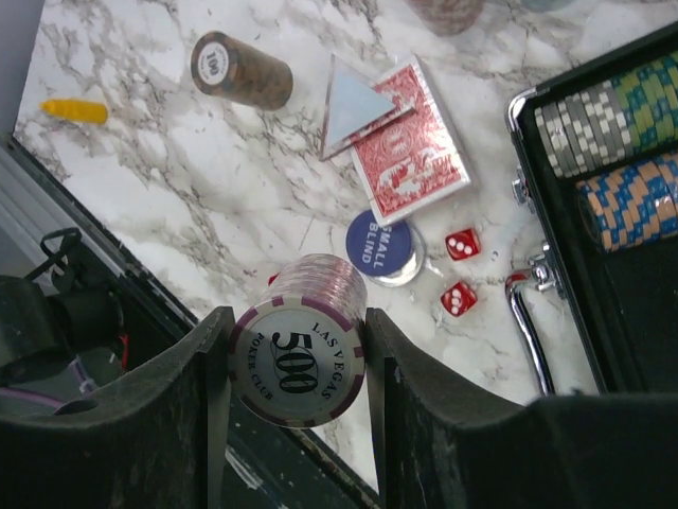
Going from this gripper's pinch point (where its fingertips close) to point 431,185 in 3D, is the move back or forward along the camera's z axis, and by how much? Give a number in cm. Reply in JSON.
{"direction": "forward", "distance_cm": 13.4}

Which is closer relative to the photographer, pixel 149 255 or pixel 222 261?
pixel 222 261

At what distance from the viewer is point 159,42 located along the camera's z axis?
40.2 centimetres

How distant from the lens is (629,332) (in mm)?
262

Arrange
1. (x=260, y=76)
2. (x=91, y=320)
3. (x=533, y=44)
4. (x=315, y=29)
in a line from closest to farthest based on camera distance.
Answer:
1. (x=533, y=44)
2. (x=260, y=76)
3. (x=315, y=29)
4. (x=91, y=320)

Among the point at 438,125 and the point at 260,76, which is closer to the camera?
the point at 438,125

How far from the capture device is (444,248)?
0.31 m

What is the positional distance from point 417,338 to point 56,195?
1.412 ft

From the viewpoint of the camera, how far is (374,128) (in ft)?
0.96

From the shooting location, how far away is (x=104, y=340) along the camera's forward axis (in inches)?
17.70

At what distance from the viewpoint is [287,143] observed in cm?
35.6

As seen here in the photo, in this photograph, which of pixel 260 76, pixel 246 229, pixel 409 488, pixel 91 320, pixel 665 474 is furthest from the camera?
pixel 91 320

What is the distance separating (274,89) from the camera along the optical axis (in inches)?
13.01

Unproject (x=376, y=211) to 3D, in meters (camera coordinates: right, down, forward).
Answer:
(0.024, -0.028, 0.301)

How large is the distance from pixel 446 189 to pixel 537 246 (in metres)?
0.07

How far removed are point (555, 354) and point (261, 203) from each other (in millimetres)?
240

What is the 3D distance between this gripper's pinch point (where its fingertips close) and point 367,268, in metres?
0.18

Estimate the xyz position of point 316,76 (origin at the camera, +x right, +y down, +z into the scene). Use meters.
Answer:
(-0.017, -0.130, 0.337)

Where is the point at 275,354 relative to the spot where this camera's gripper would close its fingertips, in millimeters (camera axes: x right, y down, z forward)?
(-6, 8, -20)

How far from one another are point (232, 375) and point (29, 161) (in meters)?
0.53

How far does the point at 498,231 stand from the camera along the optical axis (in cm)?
29.5

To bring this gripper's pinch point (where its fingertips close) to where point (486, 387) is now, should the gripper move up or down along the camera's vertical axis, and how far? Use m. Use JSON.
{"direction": "down", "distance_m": 0.070}

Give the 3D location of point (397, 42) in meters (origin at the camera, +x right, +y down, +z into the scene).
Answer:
(0.039, -0.140, 0.307)

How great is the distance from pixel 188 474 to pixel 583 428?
0.08 meters

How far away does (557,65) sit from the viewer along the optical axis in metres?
0.27

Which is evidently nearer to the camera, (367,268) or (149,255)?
(367,268)

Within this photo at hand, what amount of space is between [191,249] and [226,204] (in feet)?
0.20
